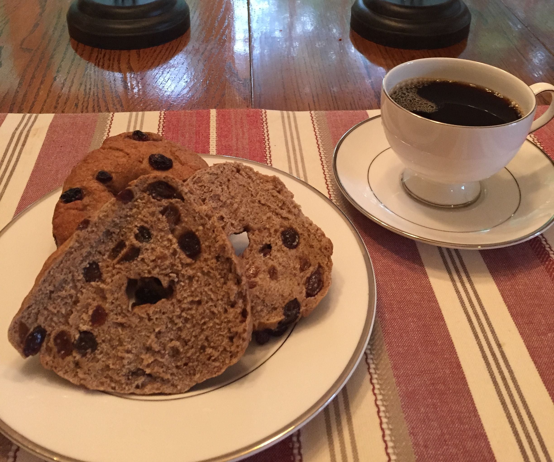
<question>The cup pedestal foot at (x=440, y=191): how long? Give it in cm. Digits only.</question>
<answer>4.9</answer>
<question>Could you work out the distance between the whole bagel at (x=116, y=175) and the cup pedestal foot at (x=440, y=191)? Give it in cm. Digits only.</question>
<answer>19.7</answer>
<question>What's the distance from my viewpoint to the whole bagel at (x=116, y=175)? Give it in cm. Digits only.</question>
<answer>34.3</answer>
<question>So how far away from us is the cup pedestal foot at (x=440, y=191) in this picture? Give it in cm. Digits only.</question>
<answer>38.7</answer>
